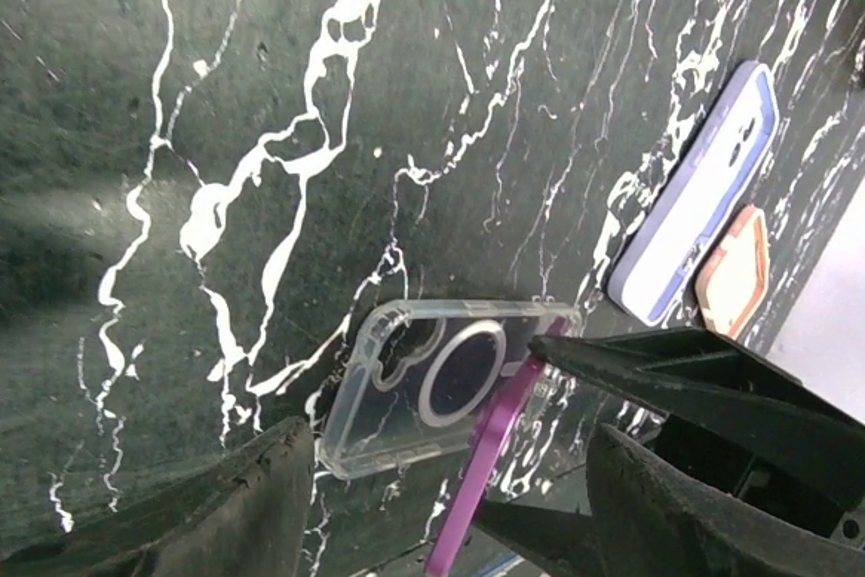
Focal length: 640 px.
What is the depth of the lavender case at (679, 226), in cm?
35.7
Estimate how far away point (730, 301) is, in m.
0.530
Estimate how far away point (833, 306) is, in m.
0.766
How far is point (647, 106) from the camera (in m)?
0.299
